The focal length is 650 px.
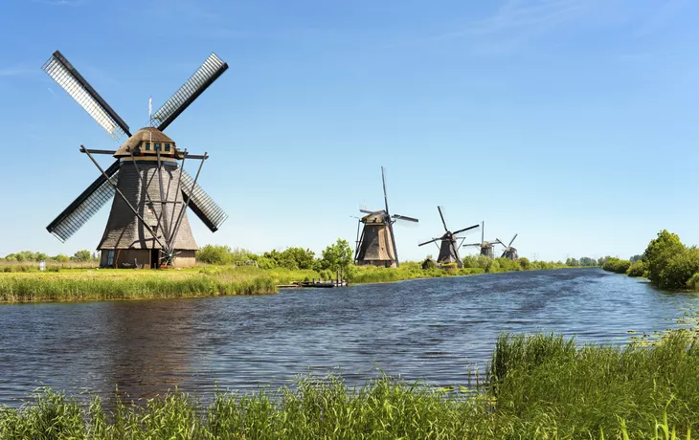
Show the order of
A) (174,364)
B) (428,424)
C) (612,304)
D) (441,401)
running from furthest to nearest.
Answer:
1. (612,304)
2. (174,364)
3. (441,401)
4. (428,424)

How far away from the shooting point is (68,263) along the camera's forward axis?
53844 millimetres

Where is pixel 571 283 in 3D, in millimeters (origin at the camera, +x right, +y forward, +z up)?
(24231, 71188, -6960)

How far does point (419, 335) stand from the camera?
2414 cm

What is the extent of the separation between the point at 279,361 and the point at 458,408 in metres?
9.50

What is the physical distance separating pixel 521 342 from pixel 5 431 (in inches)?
359

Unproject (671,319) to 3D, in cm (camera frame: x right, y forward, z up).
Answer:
(1334, 2695, -410)

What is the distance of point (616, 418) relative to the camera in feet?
27.0

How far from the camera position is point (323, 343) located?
71.8ft

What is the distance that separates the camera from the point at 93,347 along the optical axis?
2052 cm

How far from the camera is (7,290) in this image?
3662 cm

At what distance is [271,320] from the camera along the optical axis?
29219 millimetres

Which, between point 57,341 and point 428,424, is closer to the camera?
point 428,424

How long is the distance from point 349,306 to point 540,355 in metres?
25.9

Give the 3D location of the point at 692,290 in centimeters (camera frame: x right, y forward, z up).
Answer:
(2500, 4744, -513)

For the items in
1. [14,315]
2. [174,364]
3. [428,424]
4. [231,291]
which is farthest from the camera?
[231,291]

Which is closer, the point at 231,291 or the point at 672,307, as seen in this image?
the point at 672,307

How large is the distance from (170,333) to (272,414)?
55.2ft

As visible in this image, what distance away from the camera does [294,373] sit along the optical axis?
15.8m

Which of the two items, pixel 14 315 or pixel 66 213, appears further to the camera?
pixel 66 213

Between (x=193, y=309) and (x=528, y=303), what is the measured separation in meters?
20.2

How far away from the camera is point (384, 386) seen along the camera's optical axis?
938 centimetres

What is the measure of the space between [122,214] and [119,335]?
24873 millimetres
